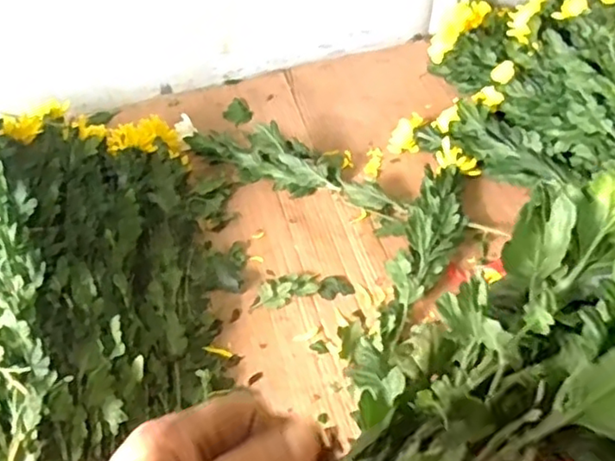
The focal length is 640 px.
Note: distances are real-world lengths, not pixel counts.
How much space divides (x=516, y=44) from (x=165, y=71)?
685 millimetres

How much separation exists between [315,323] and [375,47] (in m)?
0.693

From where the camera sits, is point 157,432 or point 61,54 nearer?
point 157,432

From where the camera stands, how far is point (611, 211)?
1.338 feet

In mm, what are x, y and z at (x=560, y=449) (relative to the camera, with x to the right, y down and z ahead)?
(118, 103, 302)

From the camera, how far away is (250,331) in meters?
0.941

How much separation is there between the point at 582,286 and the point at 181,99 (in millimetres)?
1039

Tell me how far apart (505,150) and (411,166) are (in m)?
0.160

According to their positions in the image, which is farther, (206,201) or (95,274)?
(206,201)

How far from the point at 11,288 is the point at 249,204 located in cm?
43.6

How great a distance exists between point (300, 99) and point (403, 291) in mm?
513

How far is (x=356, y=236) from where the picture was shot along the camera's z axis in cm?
103.7

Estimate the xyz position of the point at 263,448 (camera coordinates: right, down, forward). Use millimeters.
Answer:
(-16, 82, 242)

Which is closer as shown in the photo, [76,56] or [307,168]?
[307,168]

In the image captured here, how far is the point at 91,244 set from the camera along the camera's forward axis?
0.892 metres

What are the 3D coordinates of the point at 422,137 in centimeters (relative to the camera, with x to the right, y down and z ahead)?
(20.5, -16.5, 114.8)

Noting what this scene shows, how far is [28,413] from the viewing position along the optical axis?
715 millimetres

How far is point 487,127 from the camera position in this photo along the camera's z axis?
3.596 ft

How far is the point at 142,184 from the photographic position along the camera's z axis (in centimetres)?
106.4

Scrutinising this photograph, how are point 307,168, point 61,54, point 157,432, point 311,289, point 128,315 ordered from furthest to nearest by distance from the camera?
point 61,54 > point 307,168 > point 311,289 > point 128,315 > point 157,432

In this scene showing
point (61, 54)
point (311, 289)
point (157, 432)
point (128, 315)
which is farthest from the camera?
point (61, 54)

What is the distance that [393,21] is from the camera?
1357 millimetres

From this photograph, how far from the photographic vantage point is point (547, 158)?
1.049 meters
